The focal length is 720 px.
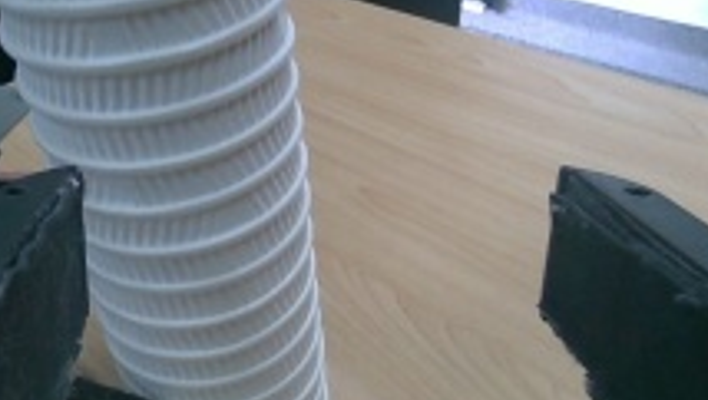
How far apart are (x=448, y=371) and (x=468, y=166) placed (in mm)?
155

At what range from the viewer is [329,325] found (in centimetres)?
34.8

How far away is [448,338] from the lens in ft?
1.12

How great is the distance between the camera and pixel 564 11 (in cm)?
188.9

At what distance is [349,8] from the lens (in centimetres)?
64.7

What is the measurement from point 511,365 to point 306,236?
14.0 centimetres

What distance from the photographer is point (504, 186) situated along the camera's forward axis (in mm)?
427

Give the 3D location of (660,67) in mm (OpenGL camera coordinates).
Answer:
(694, 307, -1751)

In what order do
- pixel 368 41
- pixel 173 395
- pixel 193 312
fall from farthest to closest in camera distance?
pixel 368 41
pixel 173 395
pixel 193 312

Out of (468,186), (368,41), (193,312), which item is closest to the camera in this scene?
(193,312)

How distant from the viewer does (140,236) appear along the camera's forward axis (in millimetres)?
192

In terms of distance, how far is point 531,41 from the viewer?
6.197ft

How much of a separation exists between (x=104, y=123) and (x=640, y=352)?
5.05 inches

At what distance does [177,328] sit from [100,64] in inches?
3.52

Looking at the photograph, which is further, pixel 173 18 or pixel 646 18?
pixel 646 18

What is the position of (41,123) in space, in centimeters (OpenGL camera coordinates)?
(-8.3, 2.0, -18.0)

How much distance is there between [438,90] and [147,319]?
1.140 feet

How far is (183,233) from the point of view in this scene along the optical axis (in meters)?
0.19

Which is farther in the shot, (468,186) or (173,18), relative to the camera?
(468,186)

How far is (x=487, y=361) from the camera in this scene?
1.081ft

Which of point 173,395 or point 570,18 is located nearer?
point 173,395

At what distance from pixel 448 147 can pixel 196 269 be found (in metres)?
0.29

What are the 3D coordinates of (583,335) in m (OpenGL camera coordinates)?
(0.029, -0.017, -0.098)
